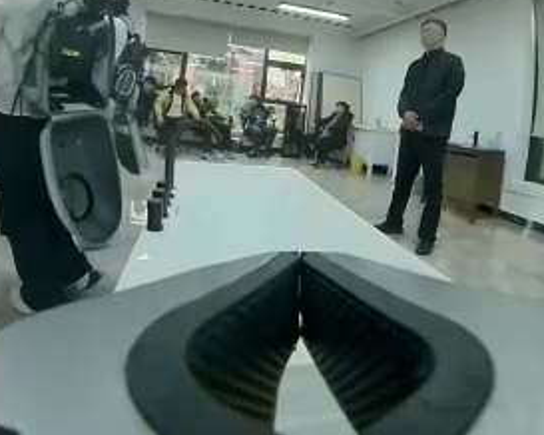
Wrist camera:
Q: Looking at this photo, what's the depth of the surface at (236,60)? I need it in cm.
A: 418.1 cm
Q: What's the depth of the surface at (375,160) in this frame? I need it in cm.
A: 460.9 cm
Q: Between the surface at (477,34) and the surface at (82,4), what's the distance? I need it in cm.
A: 413.3 cm
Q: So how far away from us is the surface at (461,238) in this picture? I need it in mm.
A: 2496 mm
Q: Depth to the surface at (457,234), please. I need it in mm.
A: 2596 mm
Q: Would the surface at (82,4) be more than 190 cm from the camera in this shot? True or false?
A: false
